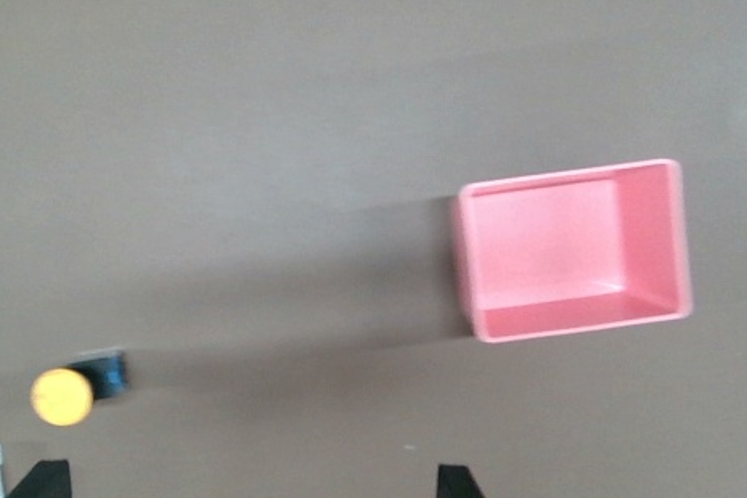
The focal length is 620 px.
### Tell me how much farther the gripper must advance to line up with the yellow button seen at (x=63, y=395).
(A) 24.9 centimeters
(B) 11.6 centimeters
A

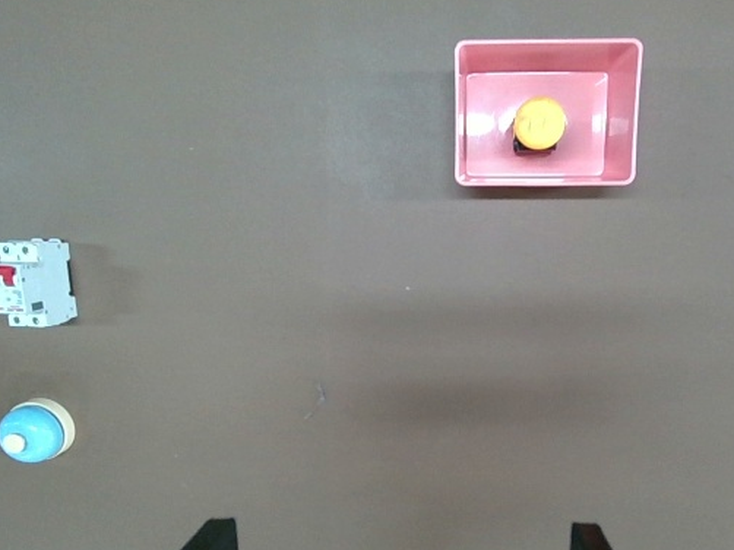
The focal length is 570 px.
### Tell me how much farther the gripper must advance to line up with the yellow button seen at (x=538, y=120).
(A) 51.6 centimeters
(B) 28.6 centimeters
B

